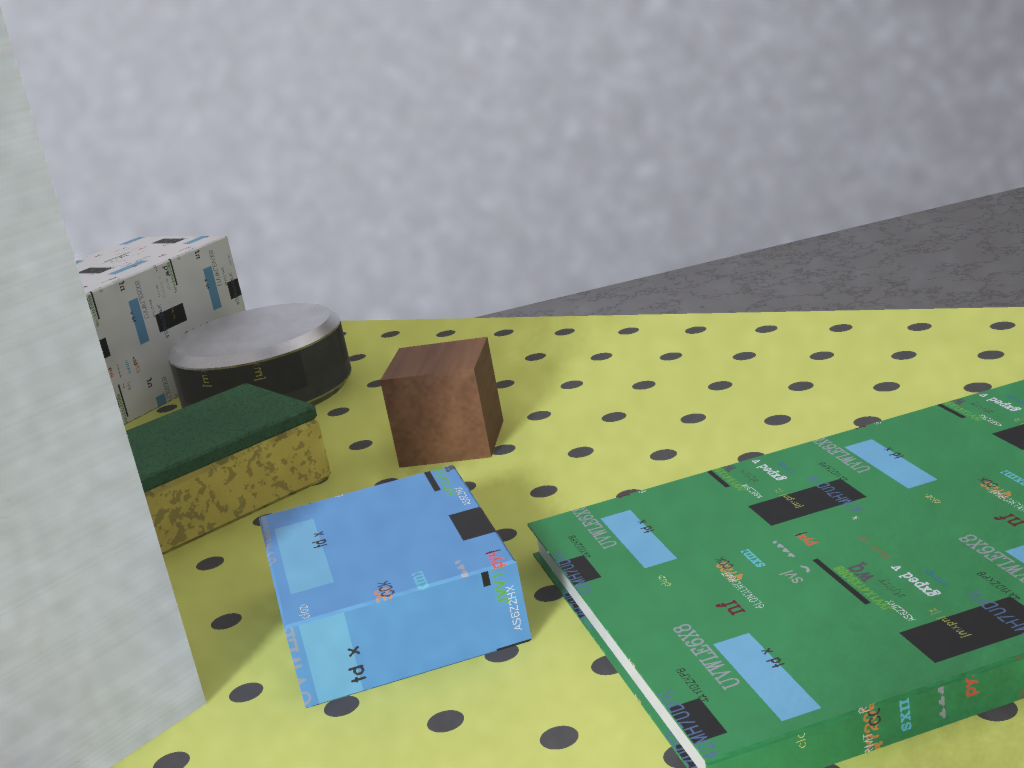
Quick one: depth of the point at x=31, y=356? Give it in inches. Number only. 13.7
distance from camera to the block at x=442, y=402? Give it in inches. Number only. 21.1
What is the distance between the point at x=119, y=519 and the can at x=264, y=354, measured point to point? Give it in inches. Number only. 9.9
